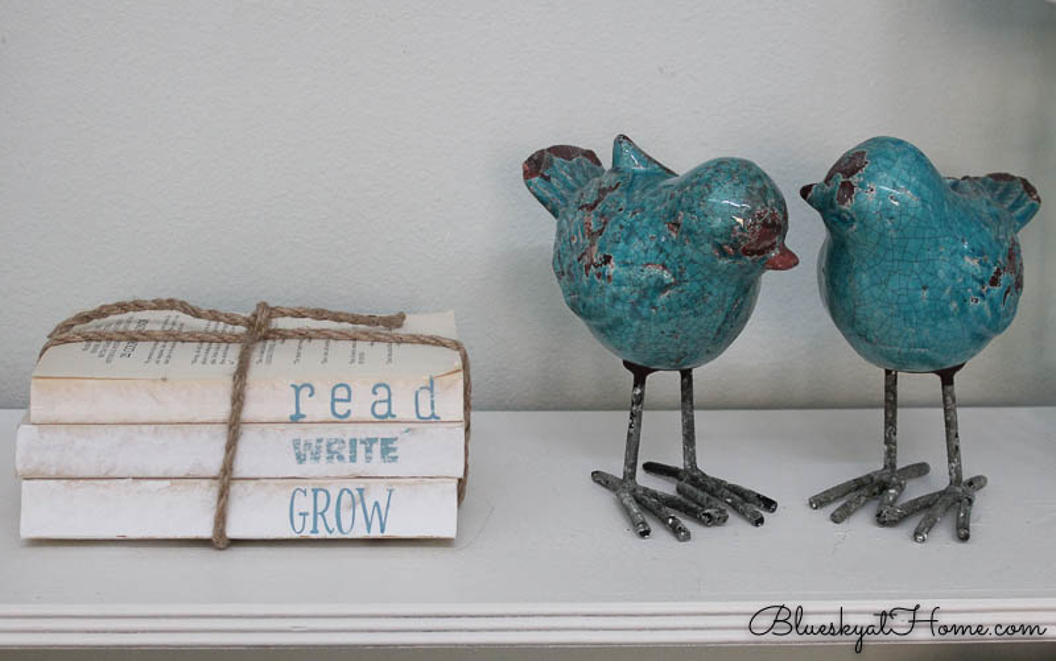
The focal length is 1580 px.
[request] I'm wondering whether the teal ceramic bird figurine seen at (661, 290) is less wide than 0.07 m.
[reply] no
[request] How long would the stack of book seen at (285, 454) be if I held it up to a ruler? Tell me briefly.
[reply] Estimated 0.183 m.
[request] How long does the teal ceramic bird figurine seen at (661, 290) measure from end to end? Tell me briefly.
[reply] Best guess, 0.168 m.
[request] From the image, estimate how long the white book seen at (248, 455) really is. Tell me briefly.
[reply] Around 0.184 m long.
[request] How far off is the teal ceramic bird figurine seen at (661, 290) from the white book seen at (248, 455)? Answer in a sentence.
[reply] I'd say 0.184 m.
